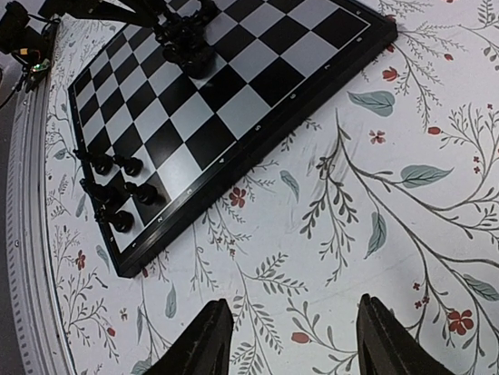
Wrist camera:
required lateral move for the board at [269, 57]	left
